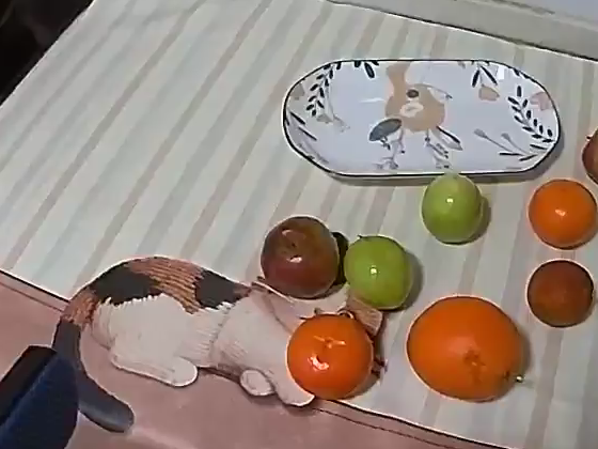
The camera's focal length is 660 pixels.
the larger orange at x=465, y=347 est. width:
8.4 centimeters.
